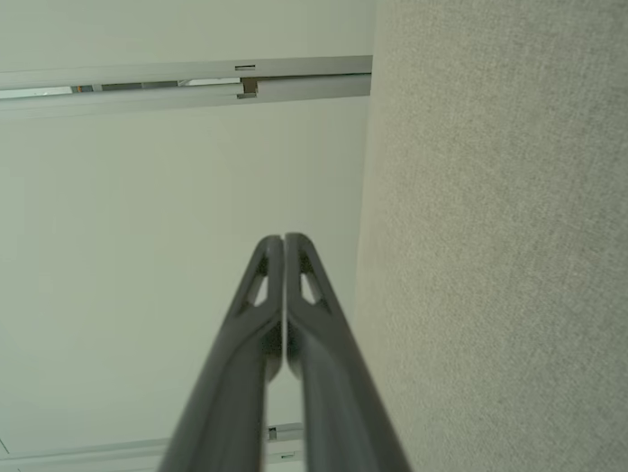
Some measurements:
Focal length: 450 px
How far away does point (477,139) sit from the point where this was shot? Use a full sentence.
In this image, the depth of point (477,139) is roughly 10.3 inches.
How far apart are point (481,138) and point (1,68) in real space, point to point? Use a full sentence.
The straight-line distance between point (481,138) and point (1,68) is 31.2 inches.
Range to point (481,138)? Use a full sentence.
From the lens, point (481,138) is about 10.2 inches away.
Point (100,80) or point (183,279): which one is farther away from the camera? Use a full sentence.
Between point (100,80) and point (183,279), the one lying at greater depth is point (183,279).
